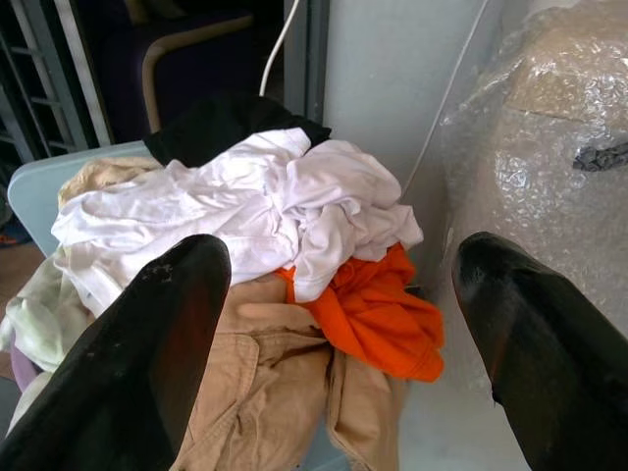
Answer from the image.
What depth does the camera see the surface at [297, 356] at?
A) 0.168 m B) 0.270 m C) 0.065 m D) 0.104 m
B

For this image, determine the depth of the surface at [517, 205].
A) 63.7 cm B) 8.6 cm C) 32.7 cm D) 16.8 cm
C

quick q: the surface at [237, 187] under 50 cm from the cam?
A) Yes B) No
A

